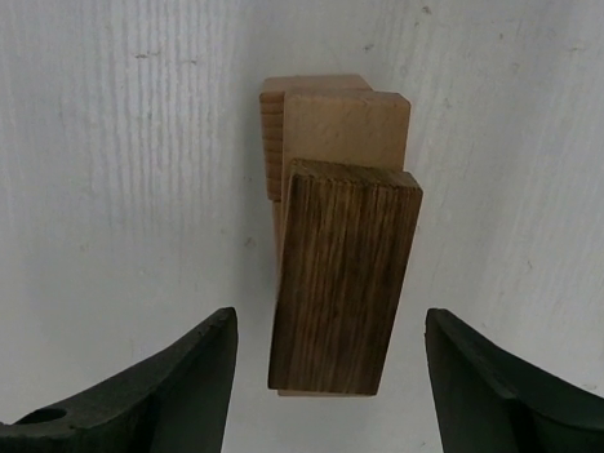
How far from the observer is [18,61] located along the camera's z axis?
15.6cm

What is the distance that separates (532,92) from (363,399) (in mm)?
134

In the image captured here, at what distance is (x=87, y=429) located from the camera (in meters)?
0.062

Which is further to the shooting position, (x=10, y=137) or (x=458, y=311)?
(x=458, y=311)

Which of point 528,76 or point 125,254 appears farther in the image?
point 125,254

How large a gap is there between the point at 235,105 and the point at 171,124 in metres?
0.021

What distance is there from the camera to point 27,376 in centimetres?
19.9

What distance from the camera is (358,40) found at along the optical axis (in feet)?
0.508

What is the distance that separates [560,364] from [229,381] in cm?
14.7

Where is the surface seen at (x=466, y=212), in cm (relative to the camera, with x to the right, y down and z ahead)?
(5.8, -0.5, 17.7)

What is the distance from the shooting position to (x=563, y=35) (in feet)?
0.506

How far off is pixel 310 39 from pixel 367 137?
49 mm

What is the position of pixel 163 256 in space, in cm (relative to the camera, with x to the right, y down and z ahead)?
(-4.8, 1.0, 18.1)

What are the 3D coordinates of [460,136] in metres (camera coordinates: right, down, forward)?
(0.053, -0.030, 0.166)

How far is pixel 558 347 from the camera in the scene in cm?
20.0

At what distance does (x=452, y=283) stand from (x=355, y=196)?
3.59 inches

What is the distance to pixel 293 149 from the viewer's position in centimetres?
12.3

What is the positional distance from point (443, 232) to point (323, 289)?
75 mm

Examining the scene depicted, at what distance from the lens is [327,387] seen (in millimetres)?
133

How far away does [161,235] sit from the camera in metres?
0.178

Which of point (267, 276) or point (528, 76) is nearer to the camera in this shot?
point (528, 76)
